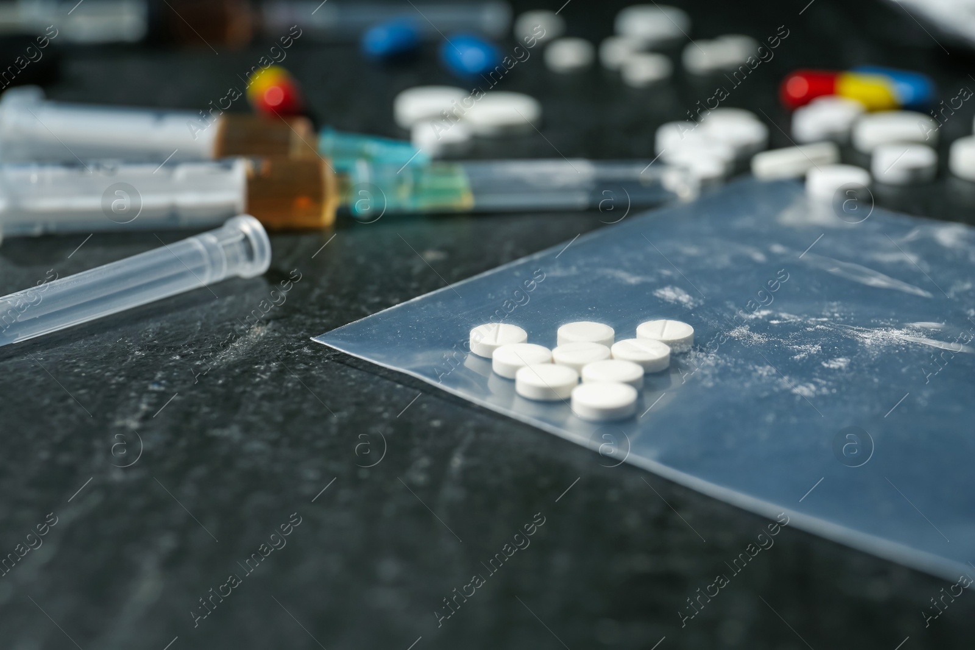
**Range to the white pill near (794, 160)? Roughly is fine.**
8 in.

